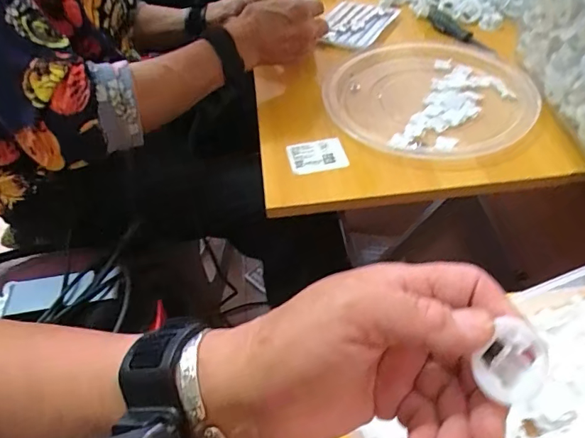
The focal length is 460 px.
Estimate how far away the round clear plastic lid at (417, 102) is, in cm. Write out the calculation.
Edges: (322, 91), (542, 108)
Physical span: about 25.9 cm
Span in the image = sqrt((542 - 322)^2 + (108 - 91)^2) = 221 px
Distance = focal length * physical span / span in the image = 460 * 25.9 / 221 = 53.9 cm
